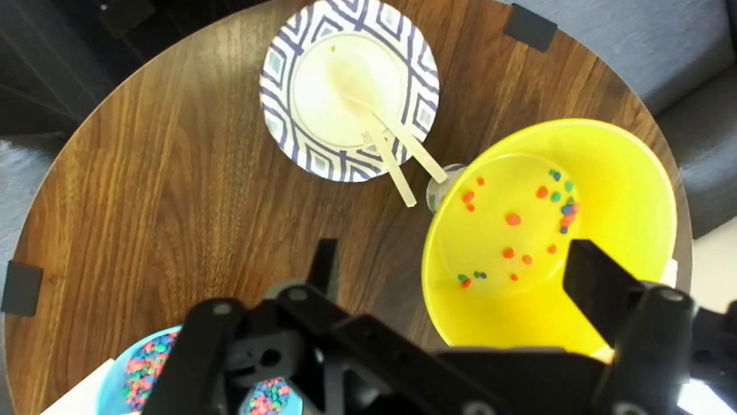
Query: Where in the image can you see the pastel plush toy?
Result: I can't find the pastel plush toy in this picture.
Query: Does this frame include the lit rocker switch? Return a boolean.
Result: False
Query: The patterned plate — depth? Reply in plain English.
Result: Approximately 35.2 centimeters.
Query: How far is the point at (x=502, y=192) from where the picture was taken? Reply in plain English.
Result: Approximately 31.5 centimeters.
